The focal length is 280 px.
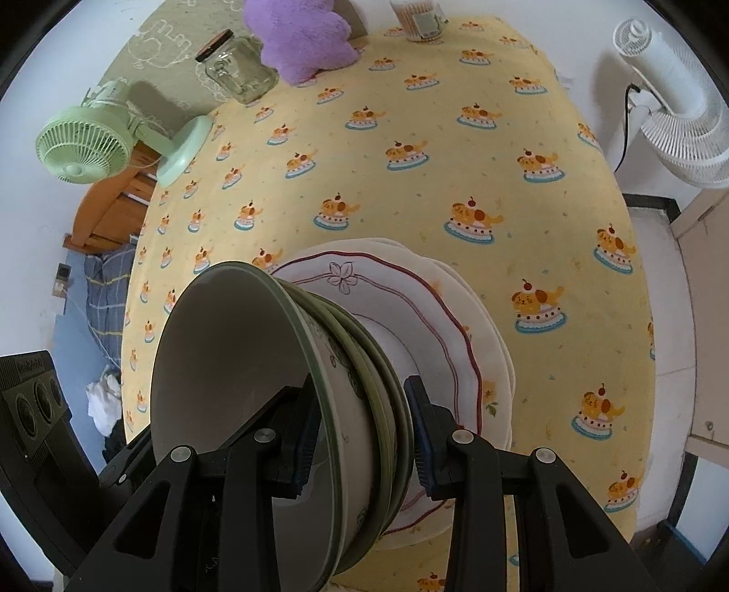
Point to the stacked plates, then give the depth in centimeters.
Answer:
(460, 315), 13.4 centimeters

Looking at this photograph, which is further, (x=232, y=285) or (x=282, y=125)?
(x=282, y=125)

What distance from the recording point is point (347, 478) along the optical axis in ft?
0.202

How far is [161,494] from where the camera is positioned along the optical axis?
4.8 cm

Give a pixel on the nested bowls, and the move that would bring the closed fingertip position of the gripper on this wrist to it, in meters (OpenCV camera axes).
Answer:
(236, 364), offset (-0.065, -0.010, 0.003)

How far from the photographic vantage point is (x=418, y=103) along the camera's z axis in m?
0.222

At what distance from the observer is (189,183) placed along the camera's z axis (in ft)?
1.206

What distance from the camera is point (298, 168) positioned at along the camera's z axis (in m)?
0.264

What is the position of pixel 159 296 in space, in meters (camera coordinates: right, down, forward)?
(-0.300, -0.024, 0.338)

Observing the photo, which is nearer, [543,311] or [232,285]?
[232,285]

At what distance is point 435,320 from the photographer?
5.38 inches

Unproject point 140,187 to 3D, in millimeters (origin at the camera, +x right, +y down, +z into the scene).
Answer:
(-660, -372, 580)

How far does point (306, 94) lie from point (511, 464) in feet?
1.401

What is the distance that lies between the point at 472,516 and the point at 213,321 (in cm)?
12.5

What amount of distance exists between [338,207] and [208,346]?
16.3cm

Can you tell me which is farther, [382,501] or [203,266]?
[203,266]

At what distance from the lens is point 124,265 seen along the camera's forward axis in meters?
0.796

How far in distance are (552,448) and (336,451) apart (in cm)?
16.3

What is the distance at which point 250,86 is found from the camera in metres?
0.313
